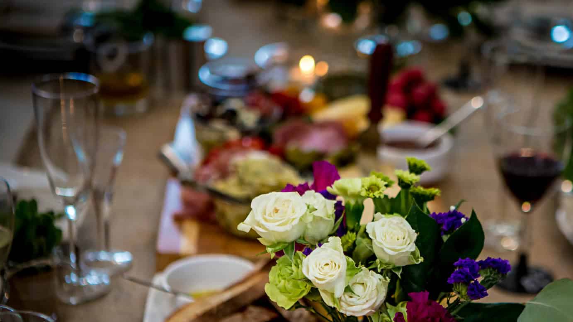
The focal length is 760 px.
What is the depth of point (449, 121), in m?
1.522
